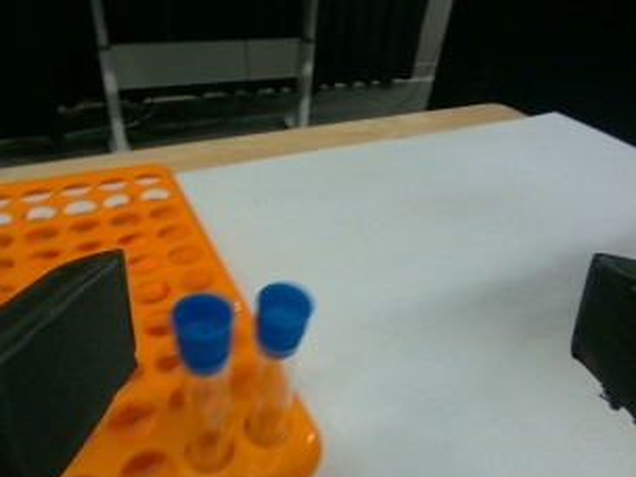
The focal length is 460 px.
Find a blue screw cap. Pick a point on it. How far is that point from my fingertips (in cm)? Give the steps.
Where the fingertips would meet: at (348, 281), depth ≈ 11.4 cm
Blue screw cap: at (203, 310), depth ≈ 12.1 cm
Forward = object depth - fingertip depth = 12.1 - 11.4 = 0.7 cm
Right of the fingertips ≈ -3.8 cm
Down from the fingertips ≈ 0.8 cm
Distance = sqrt(forward^2 + right^2 + down^2) = sqrt(0.7^2 + (-3.8)^2 + 0.8^2) = 3.9 cm
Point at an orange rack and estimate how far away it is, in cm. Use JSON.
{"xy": [40, 222], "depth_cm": 26.0}
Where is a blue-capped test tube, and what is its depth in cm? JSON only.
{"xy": [283, 300], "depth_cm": 13.2}
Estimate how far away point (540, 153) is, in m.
0.527
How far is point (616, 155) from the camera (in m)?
0.545
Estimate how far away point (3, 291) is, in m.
0.216
